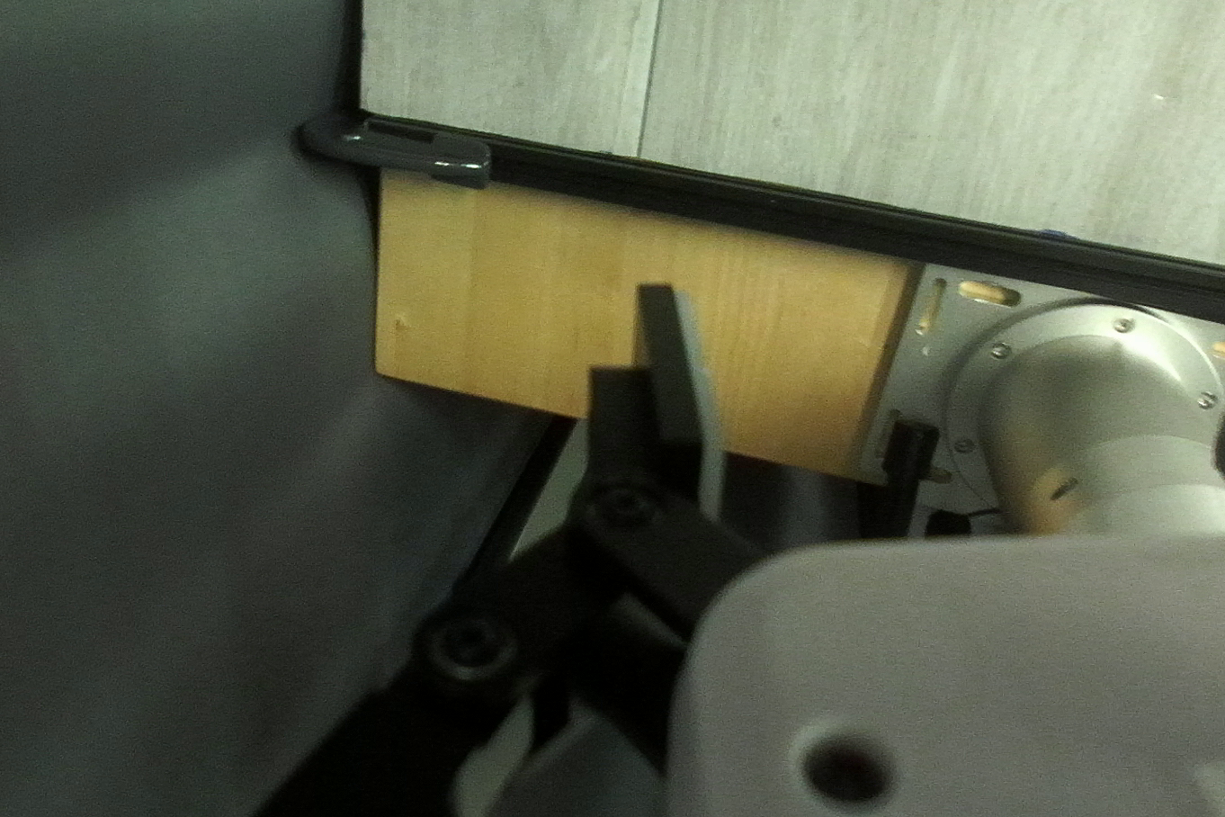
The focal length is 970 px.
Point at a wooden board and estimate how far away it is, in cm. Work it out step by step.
Pixel: (513, 264)
Endpoints: (380, 265), (884, 371)
Apparent size = sqrt((884 - 380)^2 + (371 - 265)^2) = 515 px
Physical size ≈ 29.0 cm
Depth = focal length * physical size / apparent size = 970 * 29.0 / 515 = 54.6 cm
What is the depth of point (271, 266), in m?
0.490
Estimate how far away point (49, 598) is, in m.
0.386
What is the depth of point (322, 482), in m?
0.558
